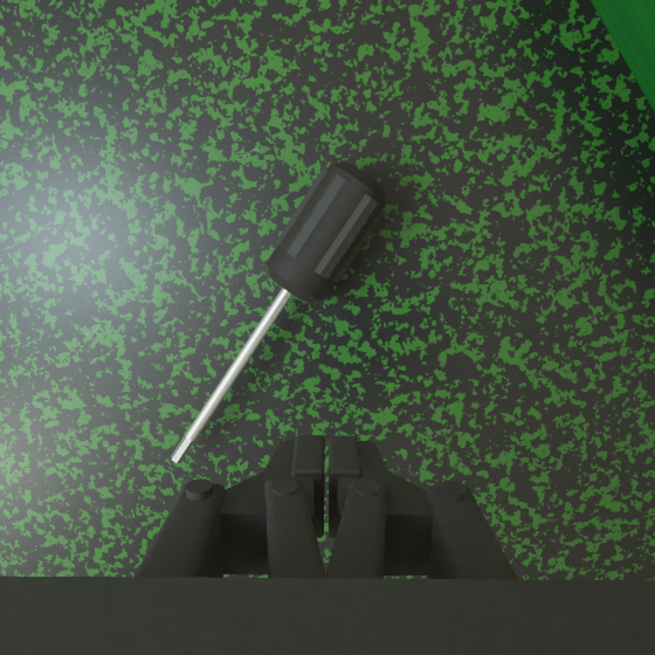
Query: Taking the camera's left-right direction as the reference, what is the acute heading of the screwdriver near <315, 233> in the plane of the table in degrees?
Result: 56
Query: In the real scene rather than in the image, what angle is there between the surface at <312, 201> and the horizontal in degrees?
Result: 53
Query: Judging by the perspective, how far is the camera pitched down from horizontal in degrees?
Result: 81
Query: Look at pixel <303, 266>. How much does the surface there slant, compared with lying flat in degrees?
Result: 4
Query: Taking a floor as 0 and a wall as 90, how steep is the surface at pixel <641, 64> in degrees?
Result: 90
